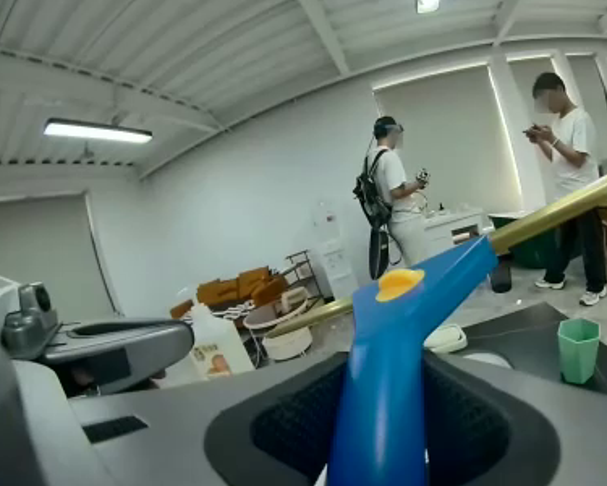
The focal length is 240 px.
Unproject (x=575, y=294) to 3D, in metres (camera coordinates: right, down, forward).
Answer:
(2.186, 0.480, 1.191)

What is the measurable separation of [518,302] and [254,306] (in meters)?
2.89

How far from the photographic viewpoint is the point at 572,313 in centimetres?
105.8

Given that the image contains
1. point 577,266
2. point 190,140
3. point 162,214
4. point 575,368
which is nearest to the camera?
point 575,368

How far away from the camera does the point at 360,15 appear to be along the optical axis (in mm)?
1848

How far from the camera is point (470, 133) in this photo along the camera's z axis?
95.95 inches

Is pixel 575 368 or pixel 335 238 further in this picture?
pixel 335 238

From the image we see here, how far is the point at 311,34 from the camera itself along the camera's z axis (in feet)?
6.95

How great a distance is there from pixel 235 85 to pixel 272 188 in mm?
1423

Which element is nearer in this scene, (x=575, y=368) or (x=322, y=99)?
(x=575, y=368)

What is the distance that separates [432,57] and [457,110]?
0.81 meters

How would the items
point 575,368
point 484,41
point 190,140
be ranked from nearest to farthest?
point 575,368
point 484,41
point 190,140

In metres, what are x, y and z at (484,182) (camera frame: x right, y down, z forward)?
(2.258, -0.794, 2.474)

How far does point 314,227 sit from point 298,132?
4.488ft

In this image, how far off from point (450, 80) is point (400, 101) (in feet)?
2.46

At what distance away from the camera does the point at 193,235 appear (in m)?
4.17

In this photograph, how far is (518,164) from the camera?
87.01 inches

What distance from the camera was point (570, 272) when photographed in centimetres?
145.3

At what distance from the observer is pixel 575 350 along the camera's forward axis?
0.21 m

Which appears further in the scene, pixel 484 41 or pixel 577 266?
pixel 484 41

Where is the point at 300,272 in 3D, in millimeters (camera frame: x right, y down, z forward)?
(-52, 416, 3484)

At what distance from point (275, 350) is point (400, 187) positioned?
186.6 cm

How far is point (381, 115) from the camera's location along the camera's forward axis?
2.84 meters
